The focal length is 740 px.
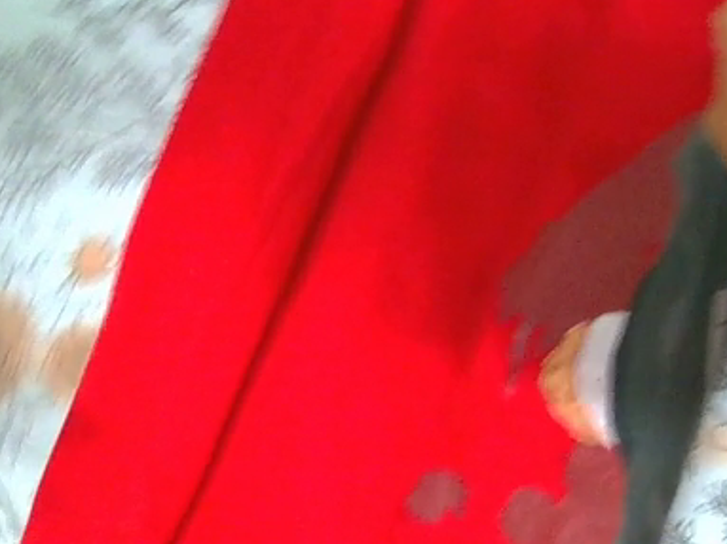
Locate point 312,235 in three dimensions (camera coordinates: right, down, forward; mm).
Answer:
(-16, -11, 227)

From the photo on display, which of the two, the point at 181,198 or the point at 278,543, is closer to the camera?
the point at 278,543

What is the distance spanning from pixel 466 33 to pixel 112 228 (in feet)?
0.456

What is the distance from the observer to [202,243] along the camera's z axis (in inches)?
9.41

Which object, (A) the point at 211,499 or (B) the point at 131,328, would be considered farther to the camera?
(B) the point at 131,328

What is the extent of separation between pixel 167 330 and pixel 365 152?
0.277ft

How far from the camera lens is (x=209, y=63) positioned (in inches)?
10.06

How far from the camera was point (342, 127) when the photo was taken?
0.756 feet

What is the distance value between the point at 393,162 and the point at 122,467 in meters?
0.127

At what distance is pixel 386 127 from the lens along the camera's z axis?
22.5 cm

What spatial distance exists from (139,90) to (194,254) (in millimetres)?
79

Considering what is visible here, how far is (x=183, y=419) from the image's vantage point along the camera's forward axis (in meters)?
0.225

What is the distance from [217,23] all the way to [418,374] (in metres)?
0.142

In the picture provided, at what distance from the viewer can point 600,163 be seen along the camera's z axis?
204 mm

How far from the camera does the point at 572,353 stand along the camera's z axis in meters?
0.192

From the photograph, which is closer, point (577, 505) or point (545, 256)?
point (577, 505)

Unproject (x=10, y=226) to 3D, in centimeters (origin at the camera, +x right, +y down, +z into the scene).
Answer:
(-13.5, -1.7, 28.1)

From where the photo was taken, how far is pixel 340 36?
237 mm

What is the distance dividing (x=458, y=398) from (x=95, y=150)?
16.7 centimetres

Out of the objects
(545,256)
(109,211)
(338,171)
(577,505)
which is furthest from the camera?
(109,211)

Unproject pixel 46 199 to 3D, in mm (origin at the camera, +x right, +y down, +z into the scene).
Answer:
(-120, -27, 279)

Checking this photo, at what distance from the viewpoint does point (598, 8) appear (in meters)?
0.217

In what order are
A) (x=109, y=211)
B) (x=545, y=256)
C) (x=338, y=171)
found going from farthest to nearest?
1. (x=109, y=211)
2. (x=338, y=171)
3. (x=545, y=256)
